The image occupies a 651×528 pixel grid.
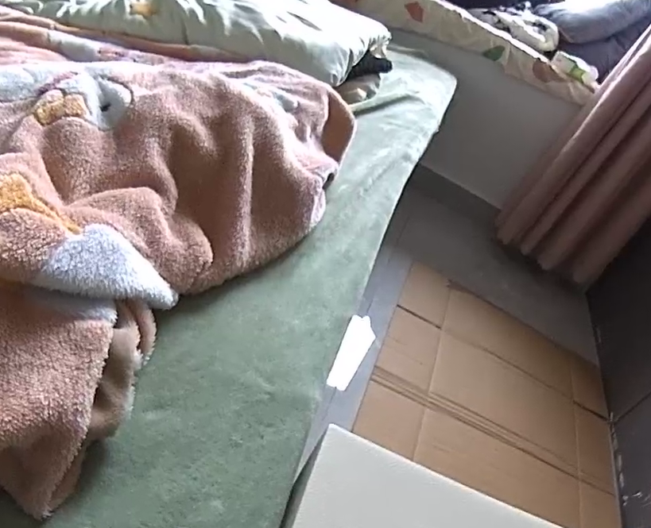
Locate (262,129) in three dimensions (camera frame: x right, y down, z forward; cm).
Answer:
(-5.5, -11.6, 40.5)

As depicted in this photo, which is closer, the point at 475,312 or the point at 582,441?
the point at 582,441

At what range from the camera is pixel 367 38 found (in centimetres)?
78.0

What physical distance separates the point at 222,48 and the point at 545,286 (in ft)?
4.367

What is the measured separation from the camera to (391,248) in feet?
4.469

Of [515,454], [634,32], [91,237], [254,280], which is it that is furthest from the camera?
[634,32]

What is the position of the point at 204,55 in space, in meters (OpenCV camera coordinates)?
(-0.175, -0.298, 0.630)

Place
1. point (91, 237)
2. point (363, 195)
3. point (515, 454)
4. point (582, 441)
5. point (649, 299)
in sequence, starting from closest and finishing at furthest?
point (91, 237), point (363, 195), point (515, 454), point (582, 441), point (649, 299)

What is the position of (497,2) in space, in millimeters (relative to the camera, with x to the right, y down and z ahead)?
(559, -1009, 1557)

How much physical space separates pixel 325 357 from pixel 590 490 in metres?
0.917

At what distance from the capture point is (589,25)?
4.702ft

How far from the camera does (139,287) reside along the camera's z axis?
0.267 meters

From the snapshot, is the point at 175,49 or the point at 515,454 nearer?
the point at 175,49

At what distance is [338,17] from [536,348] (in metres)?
0.996

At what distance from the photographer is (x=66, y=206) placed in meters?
0.258

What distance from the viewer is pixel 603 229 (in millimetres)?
1456

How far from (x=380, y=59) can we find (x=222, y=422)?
2.478ft

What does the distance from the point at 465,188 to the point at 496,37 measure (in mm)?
559

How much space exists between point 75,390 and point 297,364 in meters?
0.162

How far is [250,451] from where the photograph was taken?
10.46 inches

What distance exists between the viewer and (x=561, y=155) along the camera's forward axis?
1.351 meters

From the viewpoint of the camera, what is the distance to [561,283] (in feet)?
5.346

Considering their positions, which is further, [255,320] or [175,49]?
[175,49]
